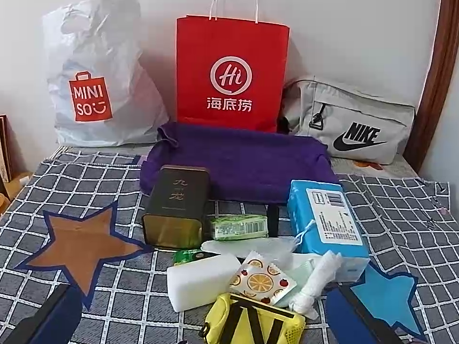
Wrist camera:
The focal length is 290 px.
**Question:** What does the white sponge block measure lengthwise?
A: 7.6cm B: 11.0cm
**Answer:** A

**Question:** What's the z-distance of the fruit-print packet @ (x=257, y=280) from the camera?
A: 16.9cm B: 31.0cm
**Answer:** B

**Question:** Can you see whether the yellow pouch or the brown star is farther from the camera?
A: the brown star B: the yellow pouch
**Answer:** A

